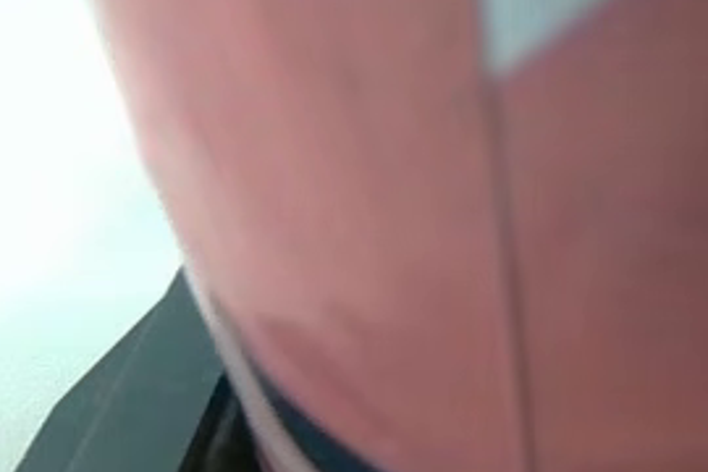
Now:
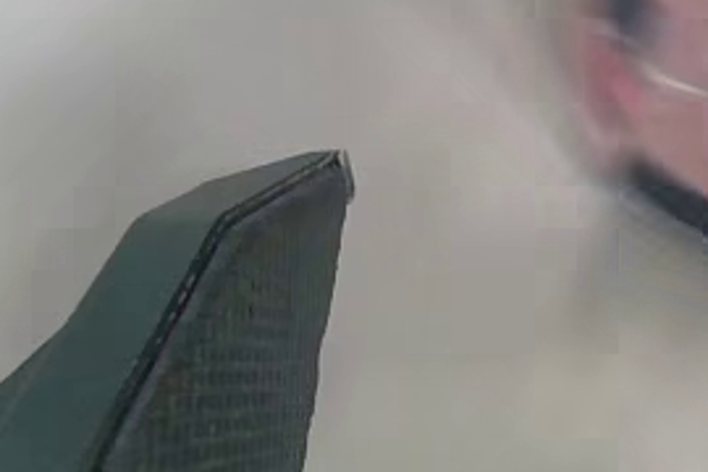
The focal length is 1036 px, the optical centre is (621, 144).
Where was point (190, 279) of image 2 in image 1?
on the gripper
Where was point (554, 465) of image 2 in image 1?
out of view
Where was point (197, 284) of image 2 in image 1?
on the gripper
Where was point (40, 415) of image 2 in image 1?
on the gripper
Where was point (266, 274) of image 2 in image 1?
on the gripper
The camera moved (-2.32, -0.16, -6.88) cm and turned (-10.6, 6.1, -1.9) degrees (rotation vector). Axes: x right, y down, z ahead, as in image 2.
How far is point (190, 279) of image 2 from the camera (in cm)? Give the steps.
Match in image 1: it moves with the camera, so can't triangulate
Estimated depth ≈ 6.9 cm
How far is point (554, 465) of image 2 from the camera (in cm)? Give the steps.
Match in image 1: out of view, so can't triangulate
Estimated depth ≈ 13.2 cm
